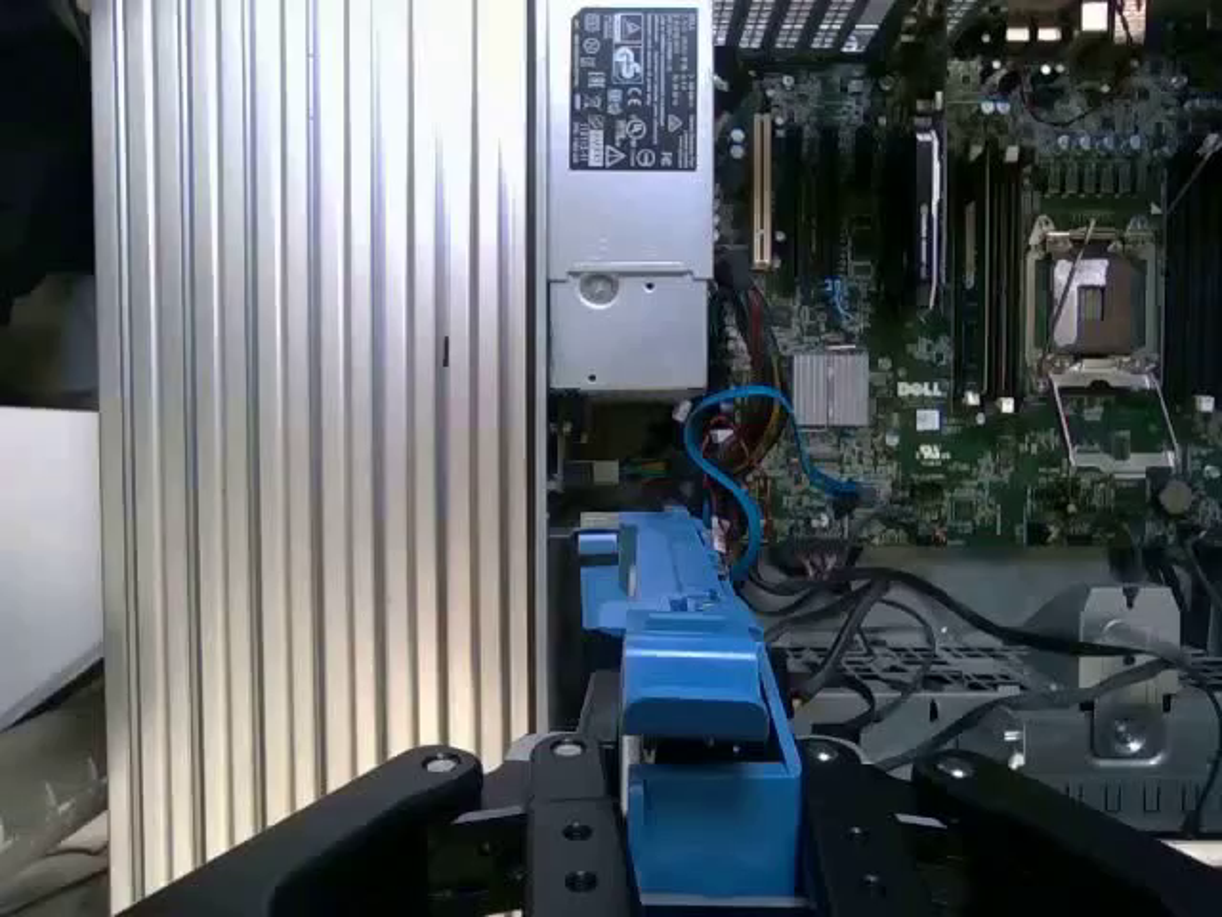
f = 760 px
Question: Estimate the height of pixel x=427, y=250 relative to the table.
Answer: About 0 millimeters

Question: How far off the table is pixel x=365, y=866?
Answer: About 371 millimeters

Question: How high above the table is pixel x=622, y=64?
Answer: About 159 millimeters

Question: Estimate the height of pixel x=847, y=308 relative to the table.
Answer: About 18 millimeters

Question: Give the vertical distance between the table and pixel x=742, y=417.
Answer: About 66 millimeters

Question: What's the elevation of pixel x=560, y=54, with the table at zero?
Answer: About 159 millimeters

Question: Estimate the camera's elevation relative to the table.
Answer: About 458 millimeters

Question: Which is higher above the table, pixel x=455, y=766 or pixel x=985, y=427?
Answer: Pixel x=455, y=766

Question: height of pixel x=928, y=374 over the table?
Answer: About 16 millimeters

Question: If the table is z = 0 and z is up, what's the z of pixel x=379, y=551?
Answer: About 0 millimeters

